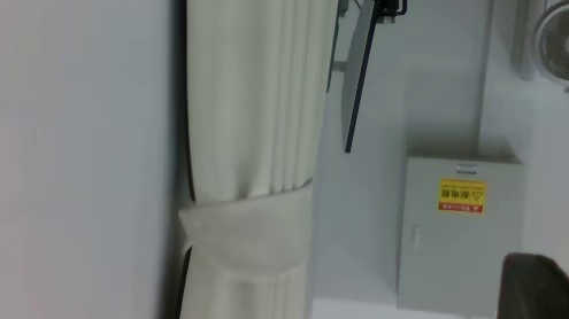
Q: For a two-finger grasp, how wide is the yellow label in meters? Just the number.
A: 0.27
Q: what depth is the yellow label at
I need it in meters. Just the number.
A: 4.32
